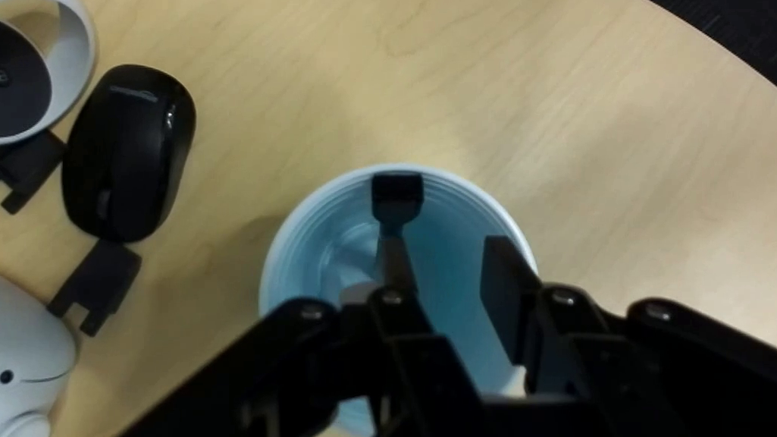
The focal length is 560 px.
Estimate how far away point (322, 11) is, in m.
0.32
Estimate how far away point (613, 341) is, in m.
0.10
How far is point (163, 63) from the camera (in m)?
0.32
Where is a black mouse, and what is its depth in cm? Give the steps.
Pixel: (130, 136)
Opposite edges: (101, 237), (150, 68)
Size in the image = sqrt((150 - 101)^2 + (237 - 68)^2) = 176 px
True size ≈ 9.4 cm
Depth = focal length * true size / size in the image = 560 * 9.4 / 176 = 29.9 cm
